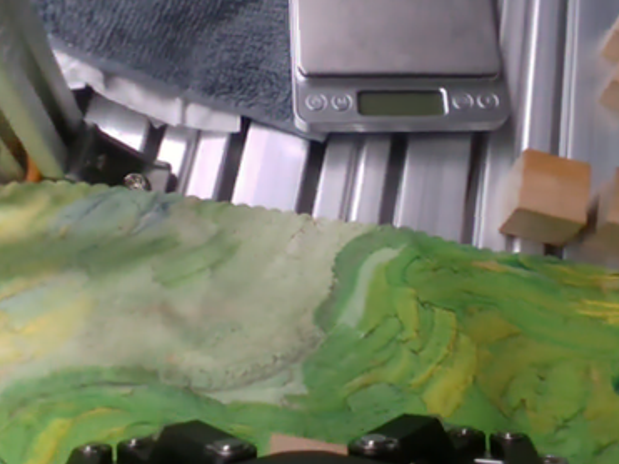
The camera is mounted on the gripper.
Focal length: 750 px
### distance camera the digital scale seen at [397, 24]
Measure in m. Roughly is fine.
around 0.38 meters

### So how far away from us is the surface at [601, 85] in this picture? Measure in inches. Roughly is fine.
around 16 inches

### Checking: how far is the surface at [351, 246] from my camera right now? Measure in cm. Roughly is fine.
around 35 centimeters

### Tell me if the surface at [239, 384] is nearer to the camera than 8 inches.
no

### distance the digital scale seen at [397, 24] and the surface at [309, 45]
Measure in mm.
around 47 millimeters

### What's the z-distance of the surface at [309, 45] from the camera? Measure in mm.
around 369 millimeters

